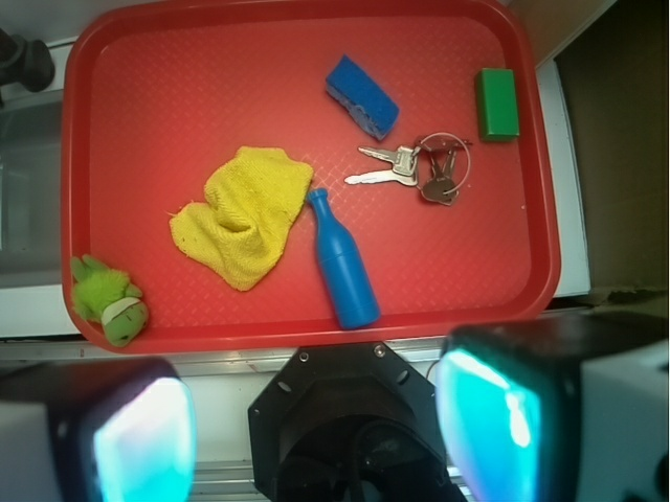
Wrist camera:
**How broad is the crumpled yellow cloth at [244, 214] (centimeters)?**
Around 7.2 centimeters across.

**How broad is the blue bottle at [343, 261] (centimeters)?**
Around 3.0 centimeters across.

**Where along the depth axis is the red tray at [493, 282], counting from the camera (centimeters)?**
It's roughly 28.7 centimeters from the lens.

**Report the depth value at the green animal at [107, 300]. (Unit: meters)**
The depth is 0.249 meters.

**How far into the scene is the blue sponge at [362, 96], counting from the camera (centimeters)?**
Around 27.1 centimeters.

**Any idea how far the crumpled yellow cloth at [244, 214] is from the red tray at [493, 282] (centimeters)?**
About 21.1 centimeters.

